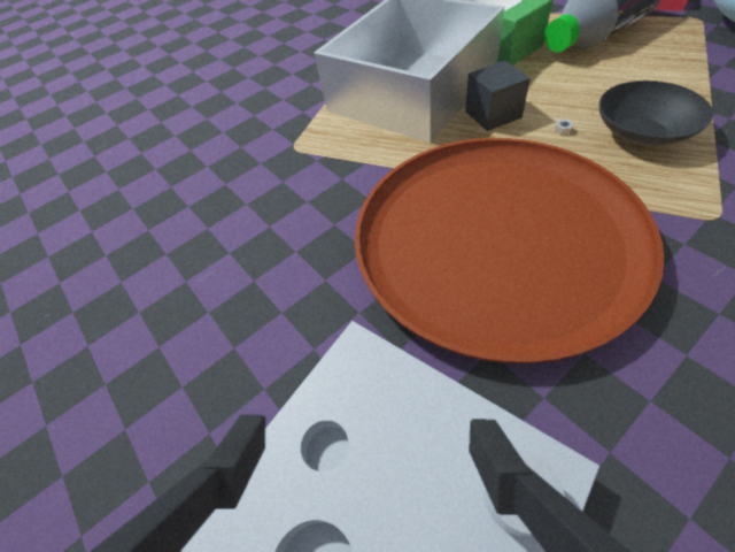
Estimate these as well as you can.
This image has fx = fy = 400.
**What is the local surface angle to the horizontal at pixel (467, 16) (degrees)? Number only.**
90

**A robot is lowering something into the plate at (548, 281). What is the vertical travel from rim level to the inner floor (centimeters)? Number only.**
1.2

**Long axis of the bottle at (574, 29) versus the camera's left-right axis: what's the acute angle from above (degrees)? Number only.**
36

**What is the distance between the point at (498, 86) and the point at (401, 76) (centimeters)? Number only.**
8.4

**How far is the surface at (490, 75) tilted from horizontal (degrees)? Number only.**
0

